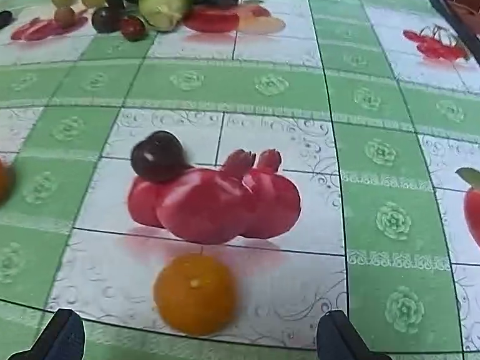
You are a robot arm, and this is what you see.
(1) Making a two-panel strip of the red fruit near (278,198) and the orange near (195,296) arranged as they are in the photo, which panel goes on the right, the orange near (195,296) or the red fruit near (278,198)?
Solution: the red fruit
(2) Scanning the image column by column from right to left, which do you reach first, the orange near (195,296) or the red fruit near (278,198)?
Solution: the red fruit
